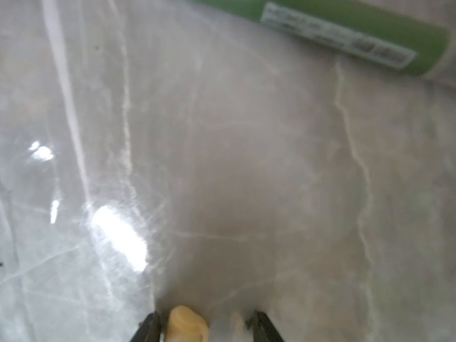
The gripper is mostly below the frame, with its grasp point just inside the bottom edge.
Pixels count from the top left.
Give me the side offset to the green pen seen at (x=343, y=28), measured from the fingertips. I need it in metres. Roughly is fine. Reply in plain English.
Seen from the wrist camera, the green pen seen at (x=343, y=28) is offset from the fingertips by 0.04 metres right.
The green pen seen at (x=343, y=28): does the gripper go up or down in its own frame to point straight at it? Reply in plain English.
In the gripper's own frame, the vertical direction toward the green pen seen at (x=343, y=28) is up.
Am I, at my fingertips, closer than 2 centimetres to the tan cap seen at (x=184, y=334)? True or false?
True.
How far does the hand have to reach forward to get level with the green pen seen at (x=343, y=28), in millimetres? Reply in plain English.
The forward distance from the fingertips along the gripper's axis to the green pen seen at (x=343, y=28) is 16 millimetres.
